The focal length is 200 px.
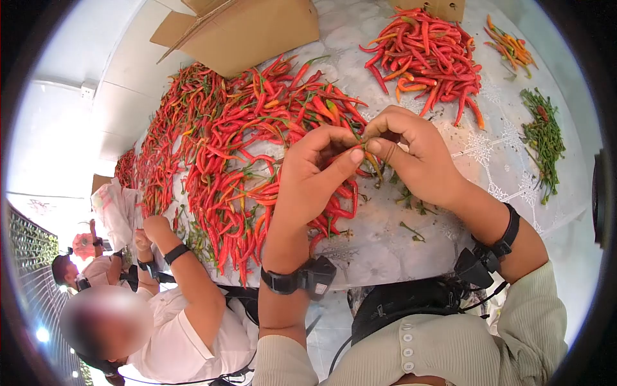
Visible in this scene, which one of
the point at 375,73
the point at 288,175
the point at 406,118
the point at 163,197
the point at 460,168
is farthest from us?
the point at 163,197

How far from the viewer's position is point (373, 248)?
26.5cm

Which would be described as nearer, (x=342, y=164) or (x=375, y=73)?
(x=342, y=164)

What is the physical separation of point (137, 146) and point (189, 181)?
0.822 metres

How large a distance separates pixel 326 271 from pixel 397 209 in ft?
0.419

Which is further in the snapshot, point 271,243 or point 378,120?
point 271,243

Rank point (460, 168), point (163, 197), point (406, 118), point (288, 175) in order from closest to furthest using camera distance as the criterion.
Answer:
point (406, 118) → point (288, 175) → point (460, 168) → point (163, 197)

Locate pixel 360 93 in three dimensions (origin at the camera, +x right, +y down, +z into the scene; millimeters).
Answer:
(86, -174, 284)

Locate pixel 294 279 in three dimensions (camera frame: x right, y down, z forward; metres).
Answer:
(-0.018, 0.104, 0.244)

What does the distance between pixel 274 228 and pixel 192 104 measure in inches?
17.54

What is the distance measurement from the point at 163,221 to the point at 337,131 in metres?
0.509

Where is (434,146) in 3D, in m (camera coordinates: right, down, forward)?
(0.117, -0.048, 0.151)

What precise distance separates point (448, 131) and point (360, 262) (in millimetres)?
237

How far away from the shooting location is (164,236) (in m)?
0.398

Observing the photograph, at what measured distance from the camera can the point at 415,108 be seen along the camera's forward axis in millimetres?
247

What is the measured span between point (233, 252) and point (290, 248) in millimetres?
194

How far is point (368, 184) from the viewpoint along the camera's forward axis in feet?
0.887

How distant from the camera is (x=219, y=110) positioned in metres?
0.409

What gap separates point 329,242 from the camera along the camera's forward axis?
0.954 feet

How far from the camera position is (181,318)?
0.320 m

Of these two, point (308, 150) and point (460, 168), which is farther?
point (460, 168)

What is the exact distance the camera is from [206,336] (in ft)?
1.064

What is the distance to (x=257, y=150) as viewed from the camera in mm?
359
